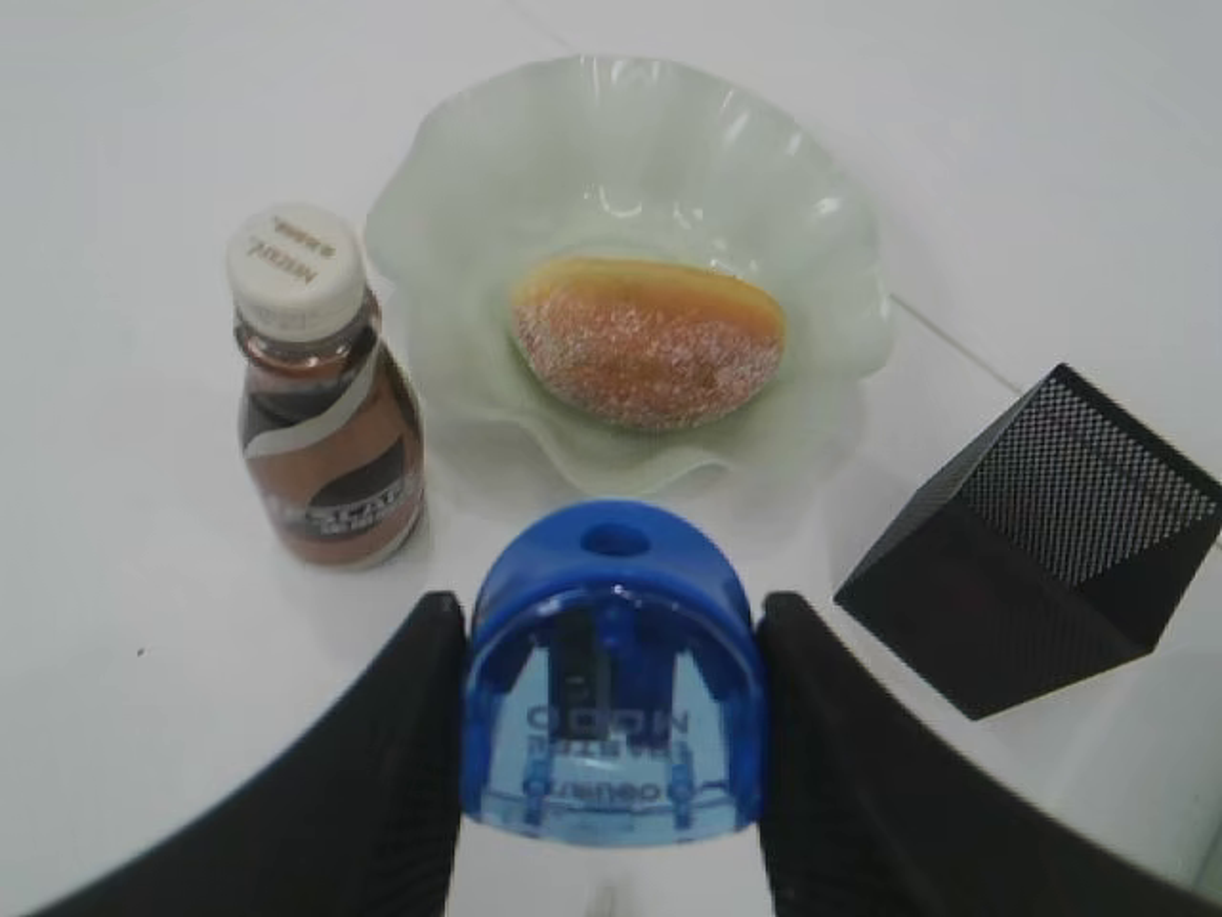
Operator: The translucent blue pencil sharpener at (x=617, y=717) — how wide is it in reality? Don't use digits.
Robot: Three centimetres.
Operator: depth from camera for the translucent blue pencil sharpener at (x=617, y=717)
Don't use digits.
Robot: Eleven centimetres.
